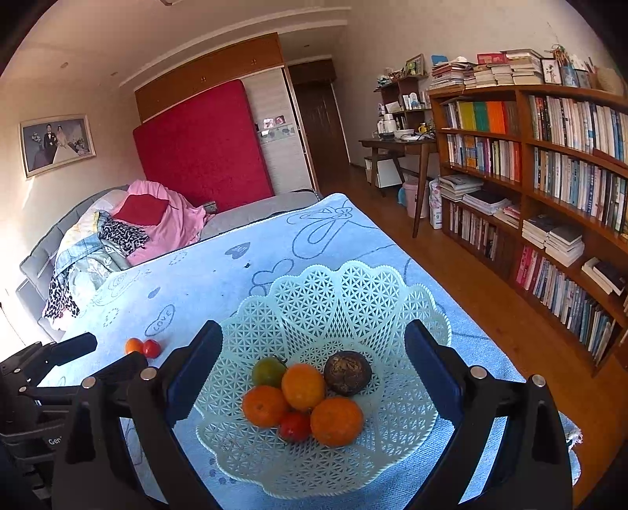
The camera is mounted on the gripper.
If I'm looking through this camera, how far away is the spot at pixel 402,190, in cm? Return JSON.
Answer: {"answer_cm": 239.4}
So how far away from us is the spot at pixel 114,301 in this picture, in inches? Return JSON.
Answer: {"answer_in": 17.6}
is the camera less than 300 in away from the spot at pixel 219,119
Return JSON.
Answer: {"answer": true}
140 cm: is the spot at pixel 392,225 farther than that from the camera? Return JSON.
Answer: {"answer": true}
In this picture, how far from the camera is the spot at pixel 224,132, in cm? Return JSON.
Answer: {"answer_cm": 269.2}
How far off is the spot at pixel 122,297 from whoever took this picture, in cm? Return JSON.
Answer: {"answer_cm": 45.1}
